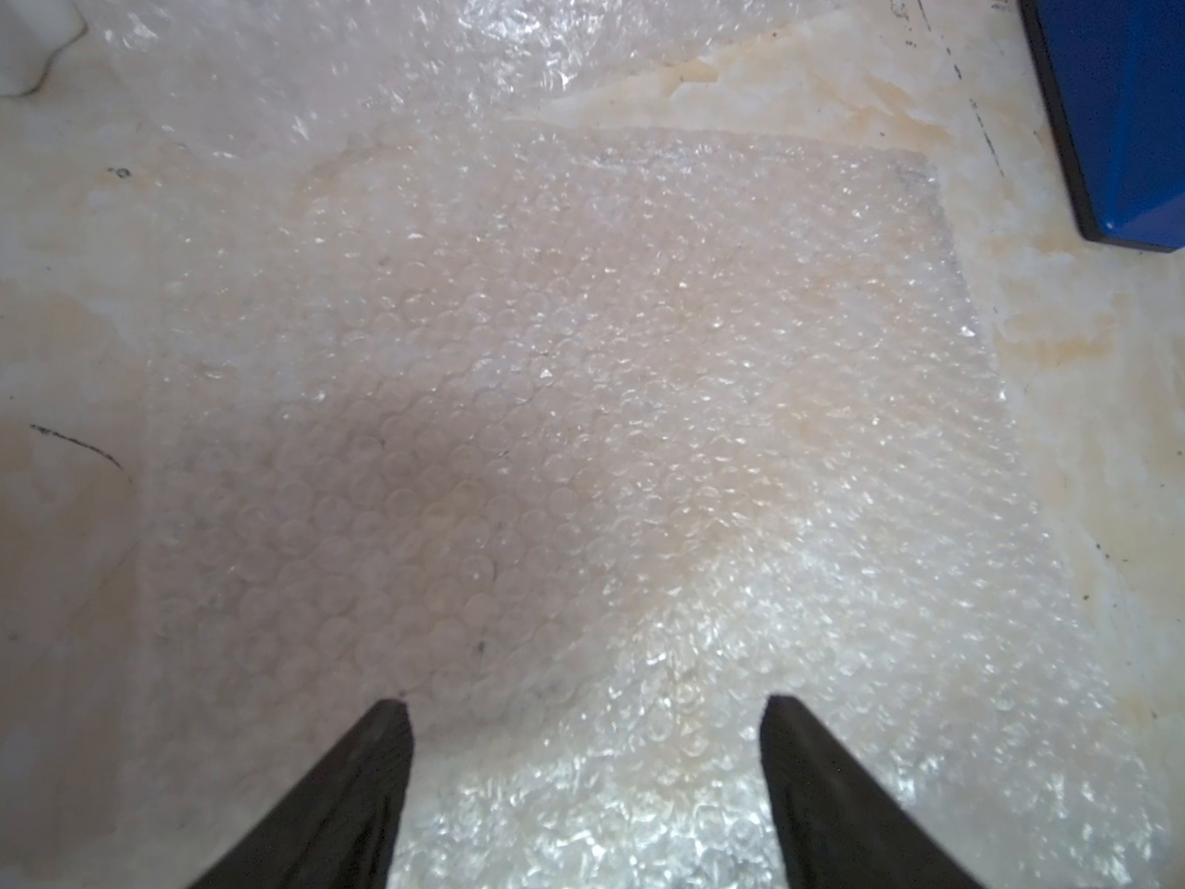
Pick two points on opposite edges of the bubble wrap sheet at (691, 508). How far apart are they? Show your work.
True size ≈ 30.3 cm
Opposite edges: (144, 508), (1034, 508)
Apparent size = 1034 - 144 = 890 px
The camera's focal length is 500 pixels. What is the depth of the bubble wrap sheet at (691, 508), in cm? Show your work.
Depth = focal length × true size / apparent size = 500 × 30.3 / 890 = 17.0 cm
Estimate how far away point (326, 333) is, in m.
0.15
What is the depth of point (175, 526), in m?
0.13
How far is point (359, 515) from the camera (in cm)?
14.1
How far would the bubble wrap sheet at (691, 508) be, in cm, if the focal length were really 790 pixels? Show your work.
Depth = focal length × true size / apparent size = 790 × 30.3 / 890 = 26.9 cm
